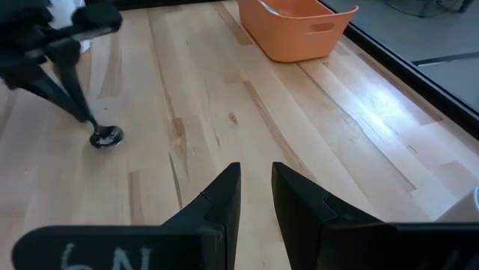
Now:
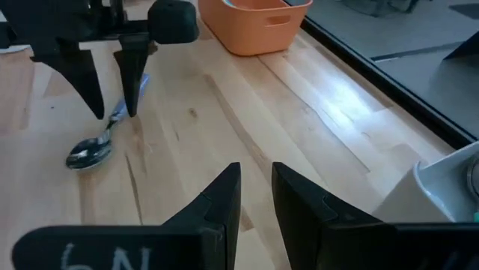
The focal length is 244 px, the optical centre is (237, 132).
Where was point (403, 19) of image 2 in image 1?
[454, 20]
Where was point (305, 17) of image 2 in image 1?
[349, 23]
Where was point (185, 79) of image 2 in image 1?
[225, 84]
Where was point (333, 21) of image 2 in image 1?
[372, 22]
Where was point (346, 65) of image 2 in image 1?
[390, 74]
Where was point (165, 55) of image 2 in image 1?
[207, 60]
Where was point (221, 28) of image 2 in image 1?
[261, 34]
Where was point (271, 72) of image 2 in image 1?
[311, 79]
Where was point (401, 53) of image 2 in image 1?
[449, 57]
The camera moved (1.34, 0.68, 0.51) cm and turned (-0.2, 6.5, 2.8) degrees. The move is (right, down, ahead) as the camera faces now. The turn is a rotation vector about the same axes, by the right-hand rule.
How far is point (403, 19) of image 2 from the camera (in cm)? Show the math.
In image 1: (454, 20)
Lens distortion: small
Corrected for the turn = (454, 20) rotated by (0.2, -6.5, -2.8) degrees = (404, 20)
Disparity in x = 404 - 403 = 1 px, too small to triangulate
Estimated depth: about 279.0 cm
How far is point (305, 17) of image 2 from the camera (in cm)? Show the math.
In image 1: (349, 23)
Lens distortion: small
Corrected for the turn = (349, 23) rotated by (0.2, -6.5, -2.8) degrees = (312, 22)
Disparity in x = 312 - 305 = 7 px, too small to triangulate
Estimated depth: about 47.4 cm
